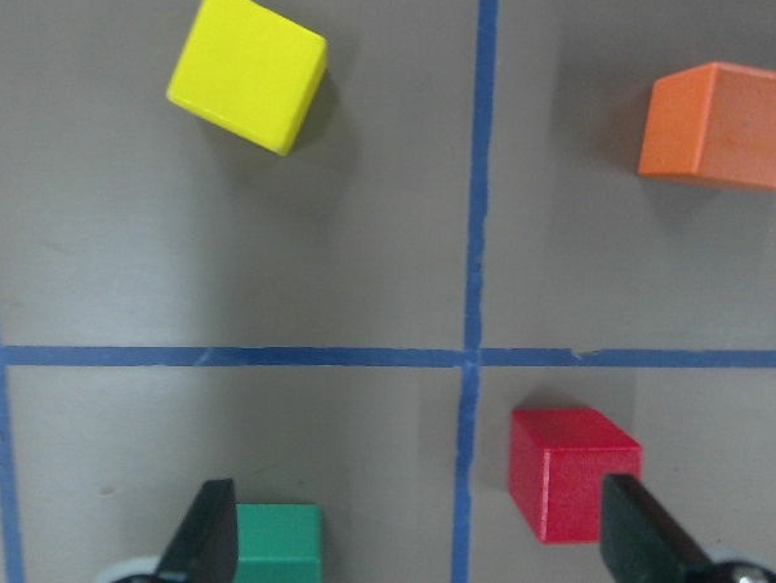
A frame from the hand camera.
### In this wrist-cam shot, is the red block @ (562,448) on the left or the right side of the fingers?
Relative to the gripper, the red block @ (562,448) is on the right.

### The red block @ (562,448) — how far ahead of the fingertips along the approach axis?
The approach-axis offset between the TCP and the red block @ (562,448) is 11 centimeters.

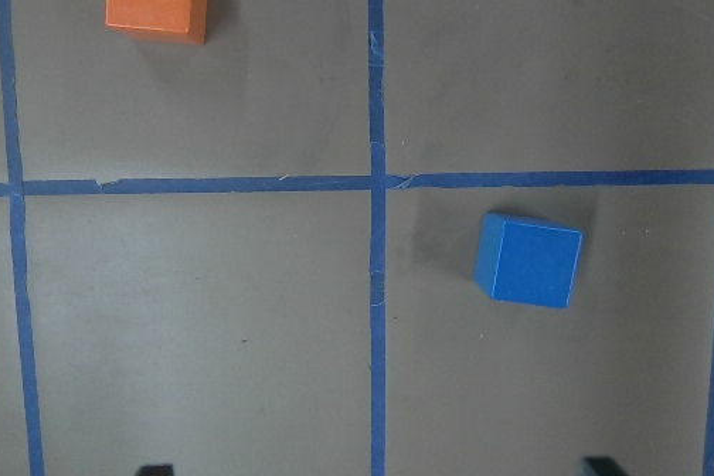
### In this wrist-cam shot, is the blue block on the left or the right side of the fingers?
Relative to the gripper, the blue block is on the right.

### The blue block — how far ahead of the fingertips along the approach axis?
The approach-axis offset between the TCP and the blue block is 24 centimeters.

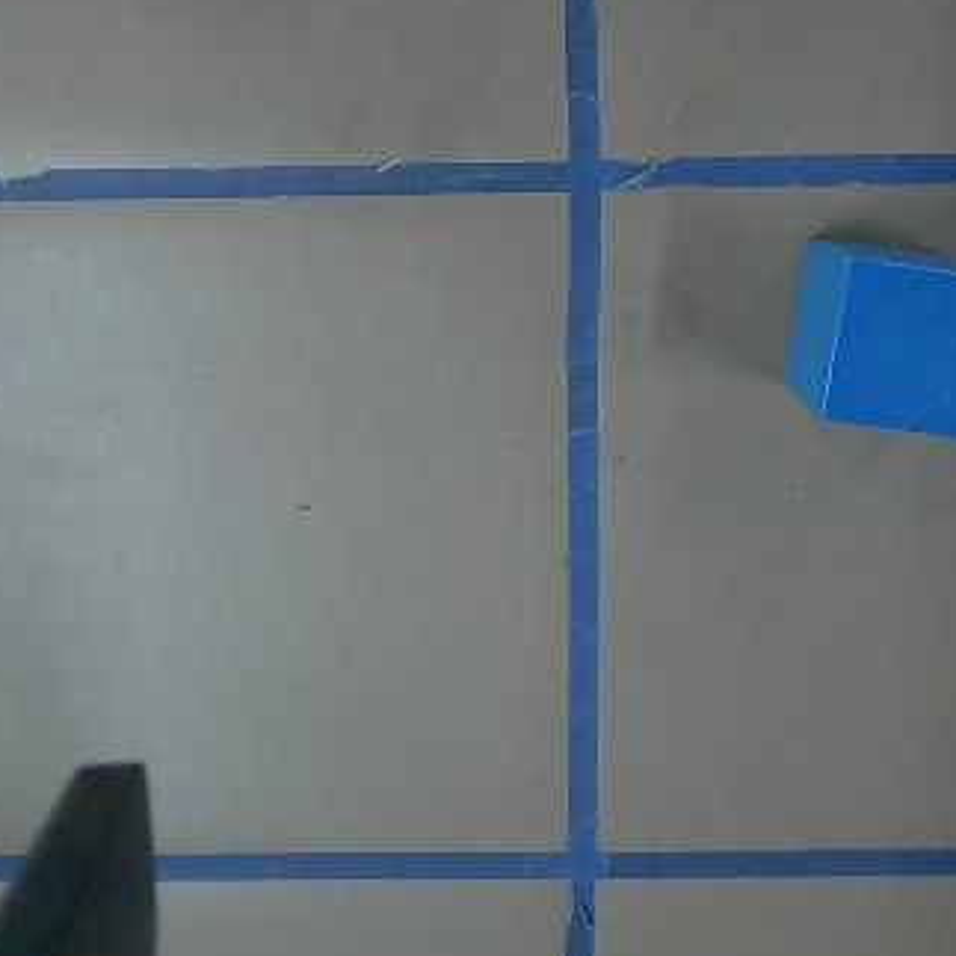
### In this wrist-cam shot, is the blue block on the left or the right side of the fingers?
Relative to the gripper, the blue block is on the right.

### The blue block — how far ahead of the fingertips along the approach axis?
The approach-axis offset between the TCP and the blue block is 24 centimeters.

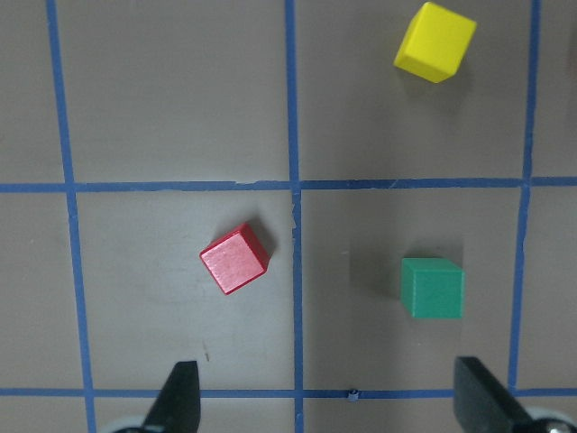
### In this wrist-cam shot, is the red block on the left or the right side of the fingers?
Relative to the gripper, the red block is on the left.

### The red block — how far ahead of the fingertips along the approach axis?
The approach-axis offset between the TCP and the red block is 24 centimeters.

